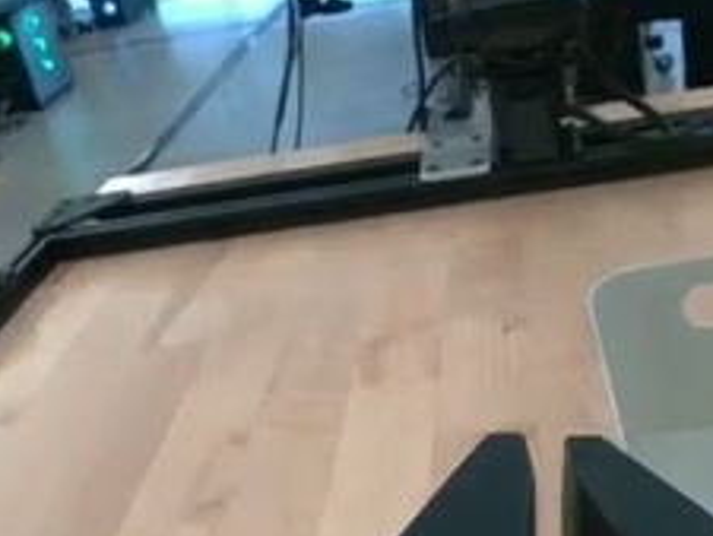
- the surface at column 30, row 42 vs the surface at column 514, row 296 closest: the surface at column 514, row 296
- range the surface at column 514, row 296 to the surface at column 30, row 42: 408.9 cm
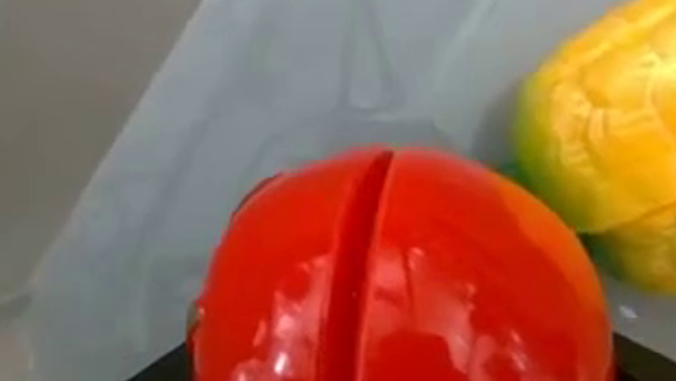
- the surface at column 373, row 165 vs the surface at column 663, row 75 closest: the surface at column 373, row 165
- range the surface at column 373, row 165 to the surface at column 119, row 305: 8.6 cm
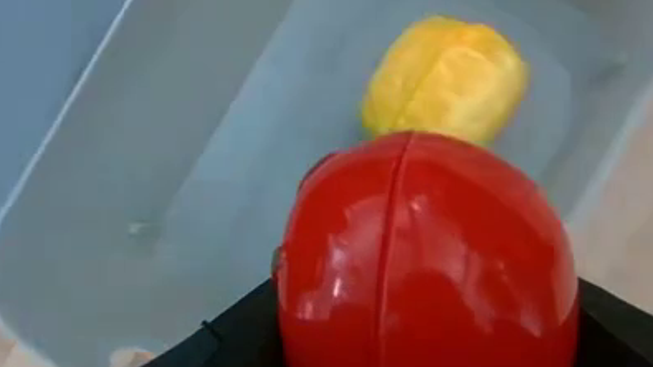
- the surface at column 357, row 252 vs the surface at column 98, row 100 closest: the surface at column 357, row 252
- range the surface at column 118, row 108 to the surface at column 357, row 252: 13.3 cm
